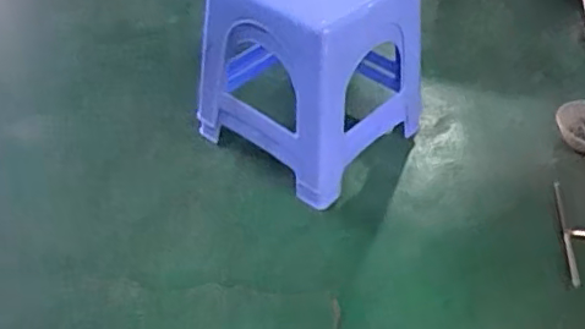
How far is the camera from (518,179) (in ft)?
3.58

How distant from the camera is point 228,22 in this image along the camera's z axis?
95.0cm

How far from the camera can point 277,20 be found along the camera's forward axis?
2.971ft

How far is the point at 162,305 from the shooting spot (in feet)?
3.03

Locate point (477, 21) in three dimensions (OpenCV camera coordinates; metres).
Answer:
(0.426, -0.329, 1.553)

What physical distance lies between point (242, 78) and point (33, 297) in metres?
0.46

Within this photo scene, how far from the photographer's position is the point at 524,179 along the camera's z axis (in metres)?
1.09

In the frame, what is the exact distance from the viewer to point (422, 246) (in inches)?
38.76

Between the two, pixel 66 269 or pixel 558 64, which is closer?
pixel 66 269

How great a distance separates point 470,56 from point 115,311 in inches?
36.41

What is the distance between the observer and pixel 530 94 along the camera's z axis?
4.393 ft

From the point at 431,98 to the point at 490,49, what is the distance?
0.38 meters

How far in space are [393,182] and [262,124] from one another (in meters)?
0.22

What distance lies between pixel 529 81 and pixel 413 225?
1.795 feet

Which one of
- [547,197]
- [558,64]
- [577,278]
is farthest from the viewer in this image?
[558,64]

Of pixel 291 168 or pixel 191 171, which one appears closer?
pixel 291 168

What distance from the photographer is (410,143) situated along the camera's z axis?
3.681ft

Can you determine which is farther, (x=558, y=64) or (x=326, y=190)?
(x=558, y=64)

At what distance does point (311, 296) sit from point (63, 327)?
31.9 cm

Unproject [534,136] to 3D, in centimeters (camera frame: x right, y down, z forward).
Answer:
(42.1, -4.9, 117.3)

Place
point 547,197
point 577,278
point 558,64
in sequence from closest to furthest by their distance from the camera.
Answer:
1. point 577,278
2. point 547,197
3. point 558,64

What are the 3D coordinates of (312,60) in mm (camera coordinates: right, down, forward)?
(28, -140, 926)

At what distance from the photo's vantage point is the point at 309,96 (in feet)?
3.15
